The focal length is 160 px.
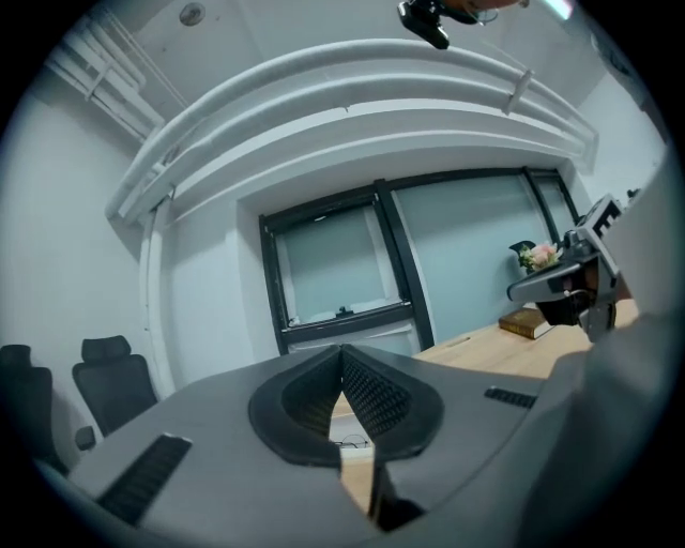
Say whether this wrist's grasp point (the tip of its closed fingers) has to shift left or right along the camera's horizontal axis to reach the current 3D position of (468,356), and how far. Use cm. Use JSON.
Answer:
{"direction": "right", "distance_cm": 44.4}

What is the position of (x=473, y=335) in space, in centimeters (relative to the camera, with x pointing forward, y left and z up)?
(58.1, -59.5, -29.2)

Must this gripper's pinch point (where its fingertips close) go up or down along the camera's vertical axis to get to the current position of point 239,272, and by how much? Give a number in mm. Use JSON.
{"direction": "up", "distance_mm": 47}

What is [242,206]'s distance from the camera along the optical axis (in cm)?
91.5

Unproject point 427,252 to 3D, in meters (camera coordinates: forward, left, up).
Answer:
(1.036, -0.594, 0.132)

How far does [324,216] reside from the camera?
1.085 m

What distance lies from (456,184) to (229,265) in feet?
5.684

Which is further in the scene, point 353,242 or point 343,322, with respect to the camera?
point 353,242

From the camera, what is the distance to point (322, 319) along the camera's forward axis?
3.451 feet

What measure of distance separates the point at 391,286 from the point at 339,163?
818mm

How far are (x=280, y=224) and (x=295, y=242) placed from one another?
0.559ft

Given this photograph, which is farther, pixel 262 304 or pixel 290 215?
pixel 290 215

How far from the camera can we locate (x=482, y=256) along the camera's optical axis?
975 mm

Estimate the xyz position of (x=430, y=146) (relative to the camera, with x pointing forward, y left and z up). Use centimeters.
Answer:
(76.6, -54.4, 76.6)

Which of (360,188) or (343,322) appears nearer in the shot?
(343,322)

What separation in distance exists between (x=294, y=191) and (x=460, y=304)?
4.433ft

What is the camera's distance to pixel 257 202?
0.961 meters

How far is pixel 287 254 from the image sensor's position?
1.153m

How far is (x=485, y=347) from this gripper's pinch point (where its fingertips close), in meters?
0.669

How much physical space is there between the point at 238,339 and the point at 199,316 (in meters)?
0.344

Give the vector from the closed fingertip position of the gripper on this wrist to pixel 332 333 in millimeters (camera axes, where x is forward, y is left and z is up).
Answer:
(867, 67, -340)

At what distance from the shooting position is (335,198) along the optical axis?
1092 millimetres

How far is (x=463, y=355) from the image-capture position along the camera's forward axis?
0.467 m

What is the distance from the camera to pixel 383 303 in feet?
3.363

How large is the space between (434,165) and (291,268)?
50.26 inches
